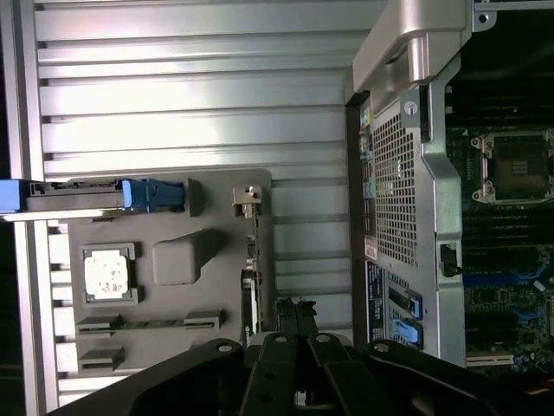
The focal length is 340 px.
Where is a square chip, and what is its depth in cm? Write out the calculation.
Pixel: (520, 156)
Endpoints: (519, 136), (521, 199)
Apparent span = √((521 − 519)² + (199 − 136)²) = 63 px
Physical span ≈ 6.5 cm
Depth = focal length × physical span / apparent span = 340 × 6.5 / 63 = 35.1 cm
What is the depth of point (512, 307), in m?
0.359
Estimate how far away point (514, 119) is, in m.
0.352
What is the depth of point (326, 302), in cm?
37.5
